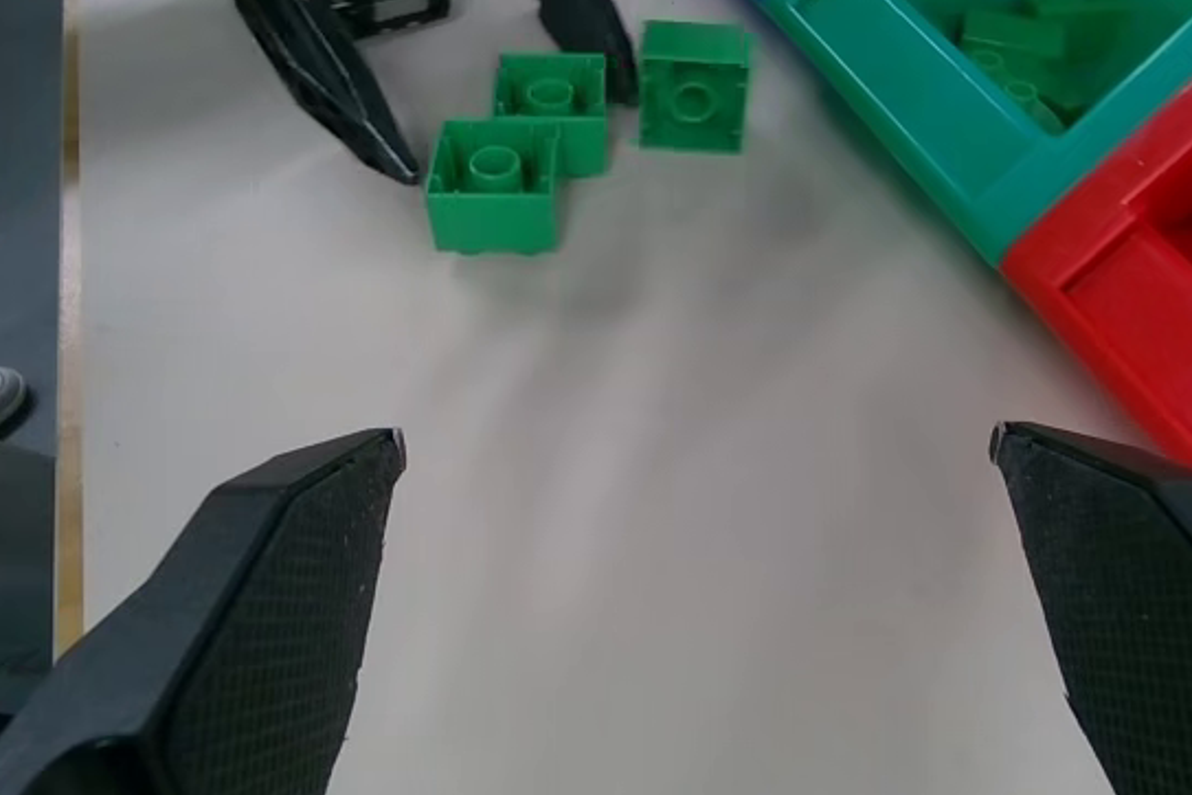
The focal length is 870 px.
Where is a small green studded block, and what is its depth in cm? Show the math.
Location: (696, 64)
Edges: (691, 150), (697, 25)
Size in the image = √((697 − 691)² + (150 − 25)²) = 125 px
Physical size ≈ 3.7 cm
Distance from the camera = focal length × physical size ÷ size in the image = 870 × 3.7 ÷ 125 = 25.8 cm
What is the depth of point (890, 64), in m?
0.25
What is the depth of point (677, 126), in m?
0.27
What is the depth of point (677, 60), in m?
0.25
